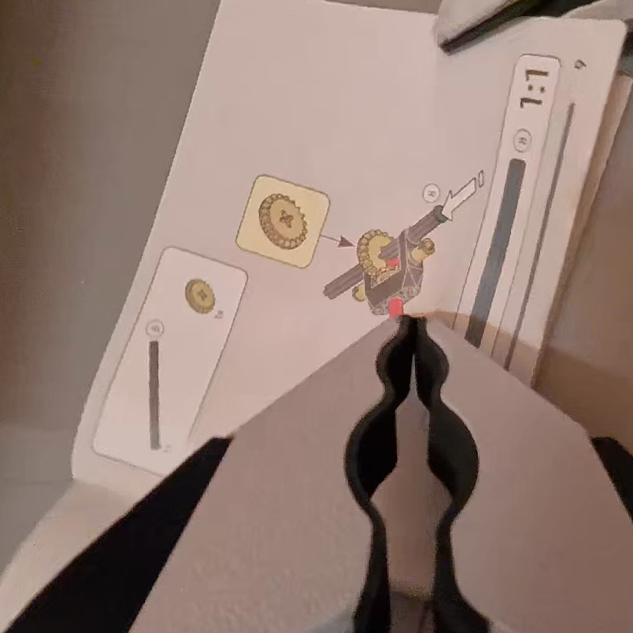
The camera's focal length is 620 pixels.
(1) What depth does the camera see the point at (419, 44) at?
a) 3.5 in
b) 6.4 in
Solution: b
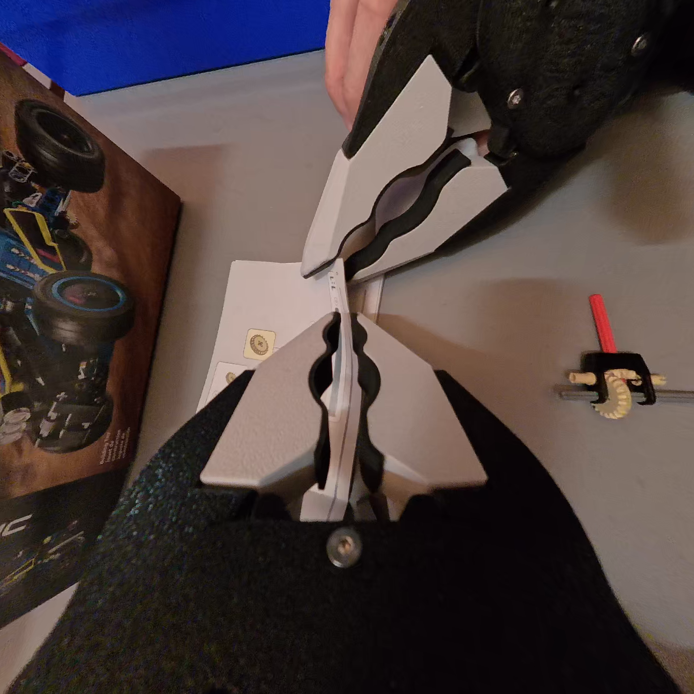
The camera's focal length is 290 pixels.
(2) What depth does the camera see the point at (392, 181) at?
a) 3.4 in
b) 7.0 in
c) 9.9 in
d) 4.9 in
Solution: d
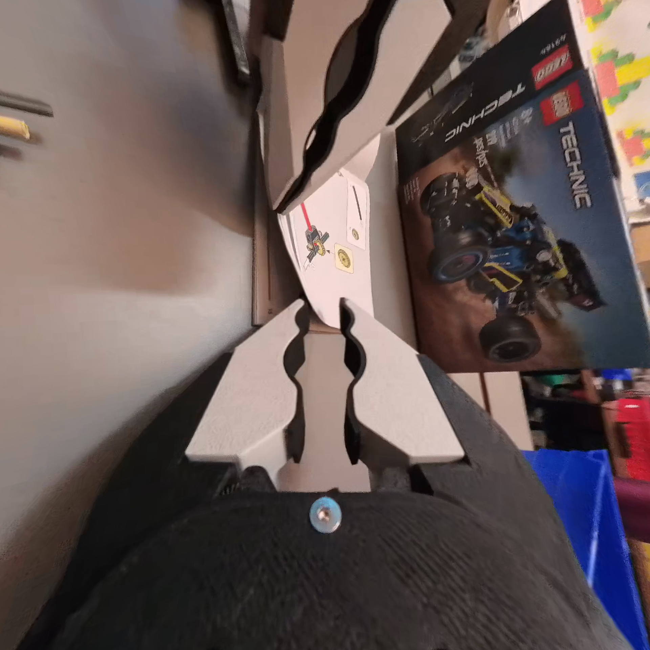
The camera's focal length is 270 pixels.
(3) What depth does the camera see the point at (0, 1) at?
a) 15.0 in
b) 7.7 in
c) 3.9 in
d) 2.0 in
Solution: c
